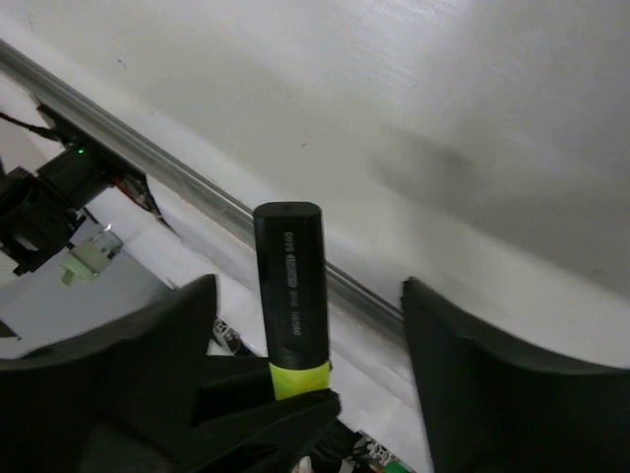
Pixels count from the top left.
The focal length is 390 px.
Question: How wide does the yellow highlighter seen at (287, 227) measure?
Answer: 2.5 centimetres

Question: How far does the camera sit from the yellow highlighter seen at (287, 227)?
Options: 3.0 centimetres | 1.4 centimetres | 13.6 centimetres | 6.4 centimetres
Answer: 13.6 centimetres

